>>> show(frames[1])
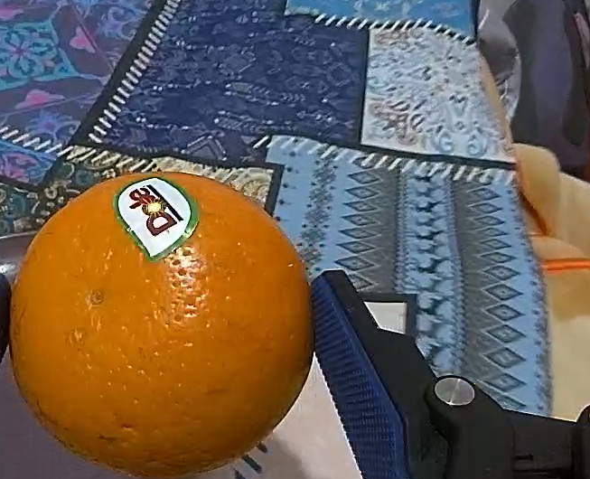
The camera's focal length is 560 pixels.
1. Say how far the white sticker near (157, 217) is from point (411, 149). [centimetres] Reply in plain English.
Roughly 33.9 centimeters in a straight line.
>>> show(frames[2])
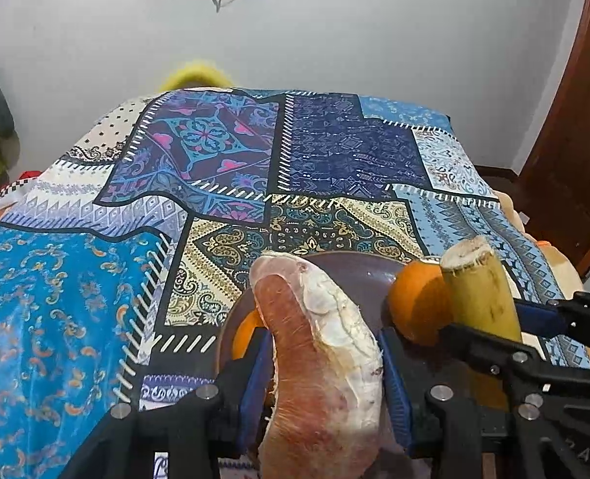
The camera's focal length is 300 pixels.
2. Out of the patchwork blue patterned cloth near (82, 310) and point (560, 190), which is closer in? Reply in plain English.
The patchwork blue patterned cloth near (82, 310) is the nearer one.
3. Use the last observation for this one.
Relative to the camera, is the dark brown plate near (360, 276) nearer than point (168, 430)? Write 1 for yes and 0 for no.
0
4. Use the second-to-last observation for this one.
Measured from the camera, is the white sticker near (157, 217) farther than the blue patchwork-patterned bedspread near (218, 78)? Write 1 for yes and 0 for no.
0
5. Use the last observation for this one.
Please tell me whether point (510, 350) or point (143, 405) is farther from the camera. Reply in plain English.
Point (143, 405) is the more distant one.
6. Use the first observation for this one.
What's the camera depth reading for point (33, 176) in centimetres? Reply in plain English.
It's roughly 37.1 centimeters from the lens.
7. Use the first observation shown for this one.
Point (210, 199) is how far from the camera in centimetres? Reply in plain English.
Depth: 10.5 centimeters.
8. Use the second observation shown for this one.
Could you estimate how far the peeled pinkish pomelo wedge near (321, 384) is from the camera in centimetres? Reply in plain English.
About 9.5 centimeters from the camera.
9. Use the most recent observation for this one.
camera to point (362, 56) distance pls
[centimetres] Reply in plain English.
Somewhere near 108.0 centimeters.
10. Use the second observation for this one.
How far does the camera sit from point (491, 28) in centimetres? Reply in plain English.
Close to 99.2 centimeters.
